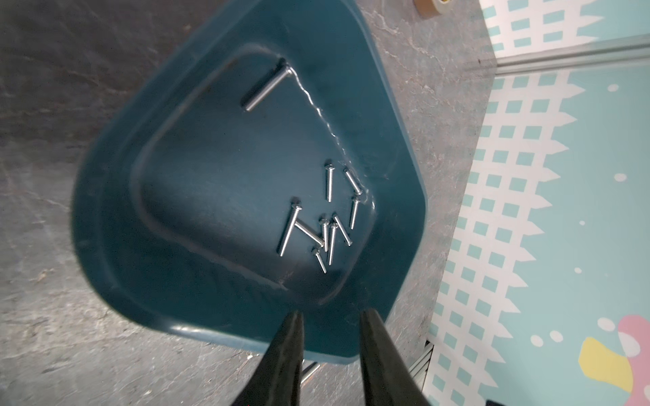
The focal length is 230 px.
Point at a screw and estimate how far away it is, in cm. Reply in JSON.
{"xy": [296, 207], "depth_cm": 19.2}
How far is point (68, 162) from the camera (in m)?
0.10
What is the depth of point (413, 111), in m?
0.30
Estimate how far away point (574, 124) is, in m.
0.50
